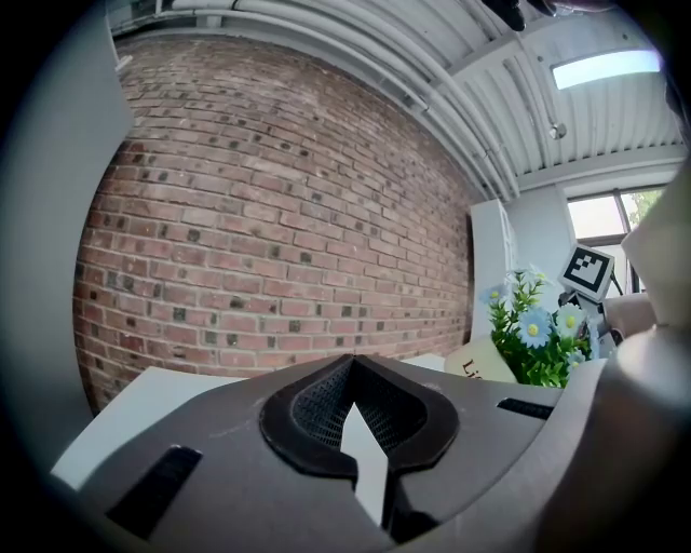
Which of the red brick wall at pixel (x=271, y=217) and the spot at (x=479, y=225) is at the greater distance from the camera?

the spot at (x=479, y=225)

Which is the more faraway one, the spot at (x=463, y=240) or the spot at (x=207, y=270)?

the spot at (x=463, y=240)

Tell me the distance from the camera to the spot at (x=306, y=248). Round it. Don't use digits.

fifty-five centimetres

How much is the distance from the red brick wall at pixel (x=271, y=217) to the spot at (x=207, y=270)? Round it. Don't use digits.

twenty-six centimetres

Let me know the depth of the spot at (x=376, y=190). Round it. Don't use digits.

seventy-two centimetres

